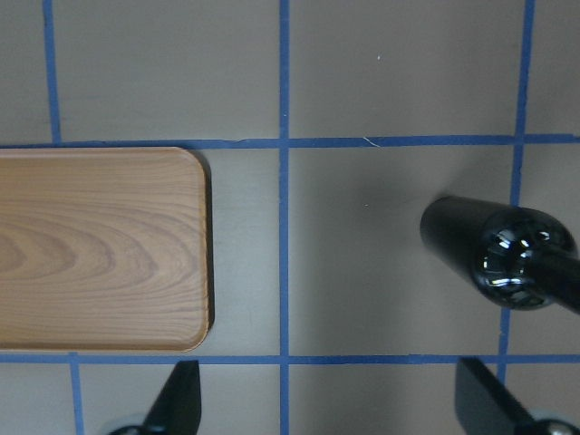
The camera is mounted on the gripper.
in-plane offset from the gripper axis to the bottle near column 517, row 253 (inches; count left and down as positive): [-5.4, -0.8]
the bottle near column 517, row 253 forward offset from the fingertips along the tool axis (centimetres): 12.4
